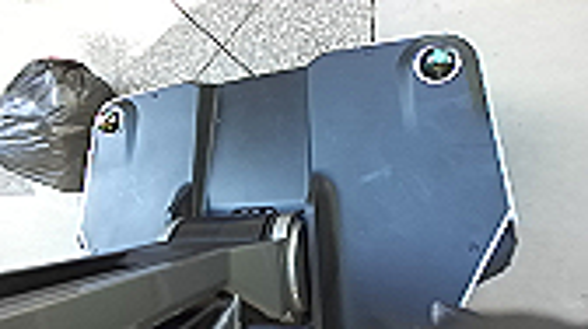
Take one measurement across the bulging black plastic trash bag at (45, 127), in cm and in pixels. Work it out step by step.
True size: about 31.9 cm
Edges: (30, 177), (67, 60)
Size in pixels = sqrt((67 - 30)^2 + (177 - 60)^2) = 123 px
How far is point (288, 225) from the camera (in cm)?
34.8
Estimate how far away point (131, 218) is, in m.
0.524
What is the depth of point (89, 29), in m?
1.000
